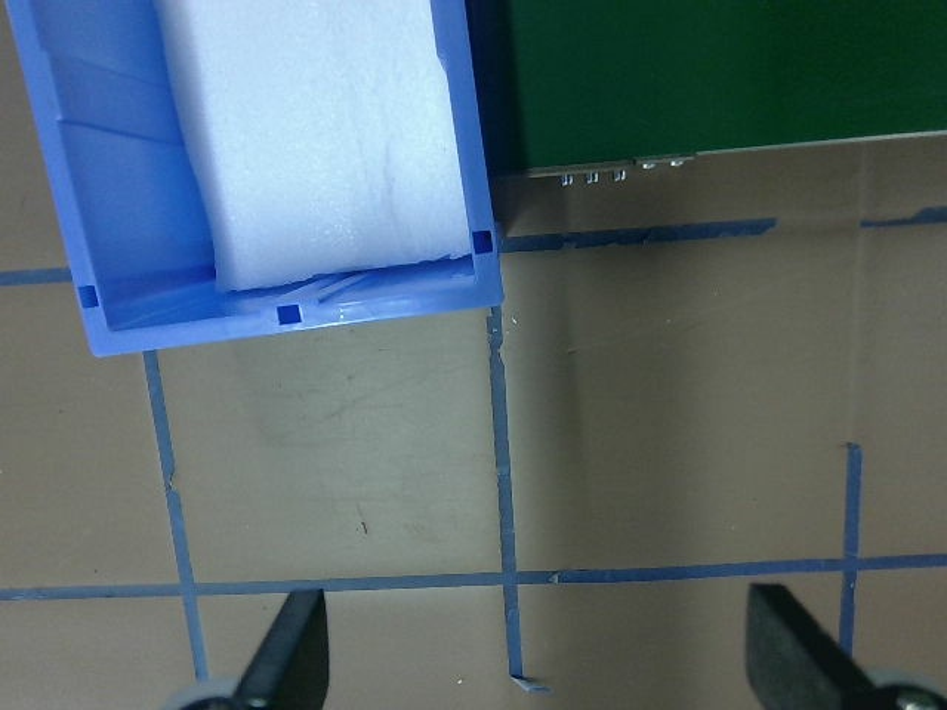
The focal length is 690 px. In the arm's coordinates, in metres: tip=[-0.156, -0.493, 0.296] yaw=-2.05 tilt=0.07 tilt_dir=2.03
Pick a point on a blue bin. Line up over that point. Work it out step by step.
Blue bin: at (133, 221)
Spot straight below the gripper: (517, 365)
Error right in the image ≈ -0.201 m
Error up in the image ≈ 0.098 m
Image right, in the arm's axes = (cos(yaw), sin(yaw)) = (cos(-2.05), sin(-2.05)) = (-0.461, -0.887)
Image up, in the arm's axes = (-sin(yaw), cos(yaw)) = (0.887, -0.461)
Move = error right × image right + error up × image up = -0.201 × (-0.461, -0.887) + 0.098 × (0.887, -0.461) = (0.180, 0.133) m
New position = tip + move = (-0.156, -0.493) + (0.180, 0.133) = (0.024, -0.360) m
Distance to move = √(0.180² + 0.133²) = 0.224 m
Lined up before the move (within 0.02 m)? 0.224 ≥ 0.02, so no
